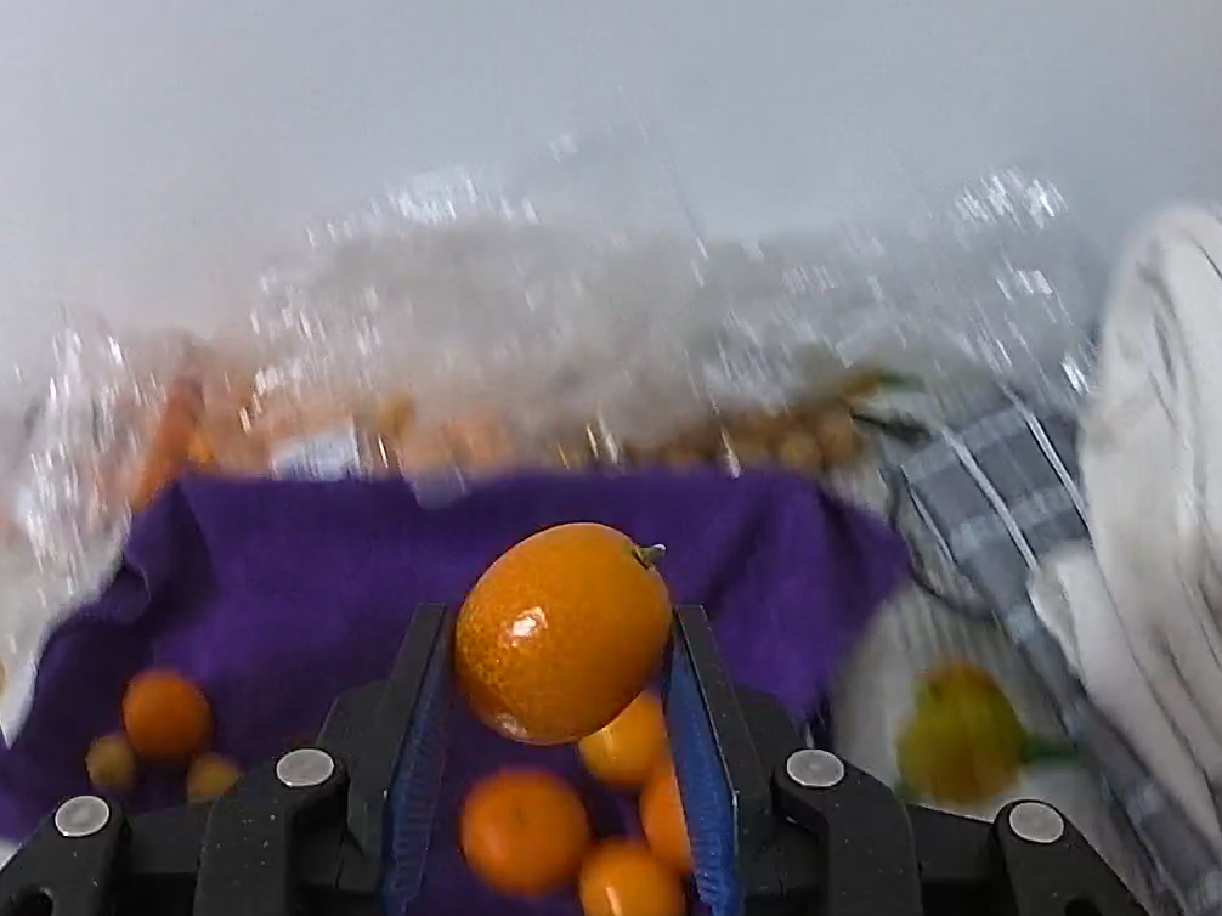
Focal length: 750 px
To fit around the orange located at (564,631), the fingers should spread 4 centimetres.
